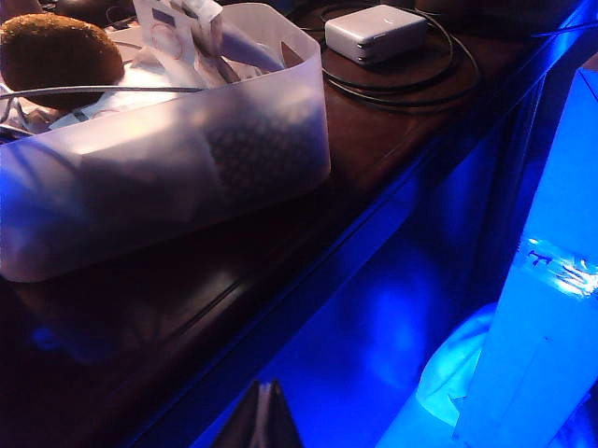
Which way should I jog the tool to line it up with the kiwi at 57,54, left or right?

left

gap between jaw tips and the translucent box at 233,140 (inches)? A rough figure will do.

7 in

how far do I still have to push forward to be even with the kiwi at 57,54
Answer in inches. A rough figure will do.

8 in

